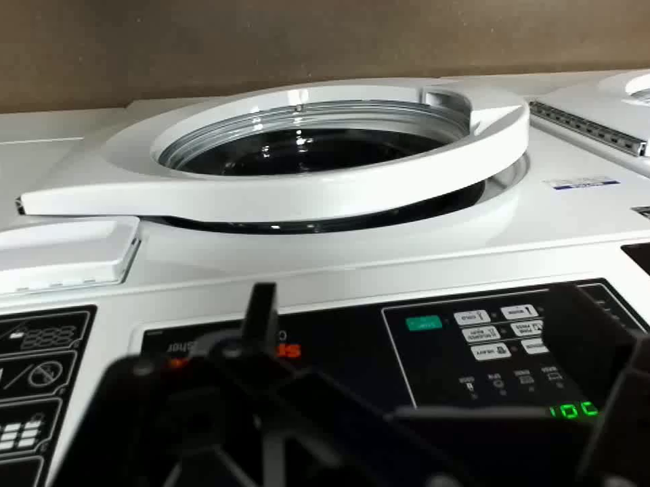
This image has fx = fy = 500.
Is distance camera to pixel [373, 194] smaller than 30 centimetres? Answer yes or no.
no
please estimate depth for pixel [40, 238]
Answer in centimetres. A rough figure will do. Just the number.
46
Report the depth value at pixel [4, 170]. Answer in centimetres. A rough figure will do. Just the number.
70
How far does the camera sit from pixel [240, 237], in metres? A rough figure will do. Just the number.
0.48
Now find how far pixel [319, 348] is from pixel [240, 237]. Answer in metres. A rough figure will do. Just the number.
0.19
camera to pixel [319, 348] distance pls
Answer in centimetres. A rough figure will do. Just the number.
33
